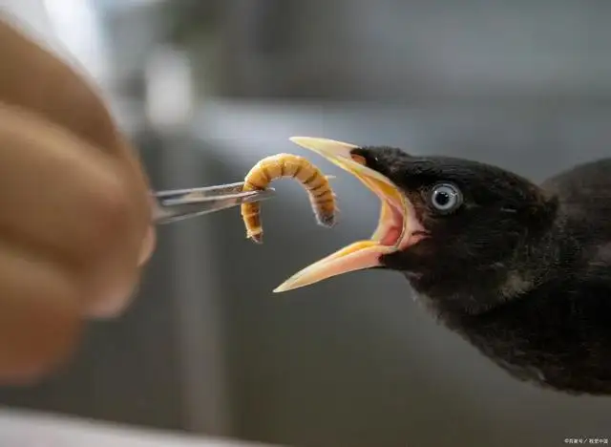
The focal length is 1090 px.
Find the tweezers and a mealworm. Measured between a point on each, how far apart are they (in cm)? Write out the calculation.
Tweezers: at (202, 201), depth ≈ 26.5 cm
Mealworm: at (290, 171), depth ≈ 27.3 cm
Difference across the image ≈ 2.2 cm
Depth difference = 27.3 - 26.5 = 0.8 cm
Straight-line distance = sqrt(difference across the image^2 + depth difference^2) = sqrt(2.2^2 + 0.8^2) = 2.3 cm
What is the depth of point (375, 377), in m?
0.340
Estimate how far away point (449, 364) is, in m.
0.318
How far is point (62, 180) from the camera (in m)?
0.213
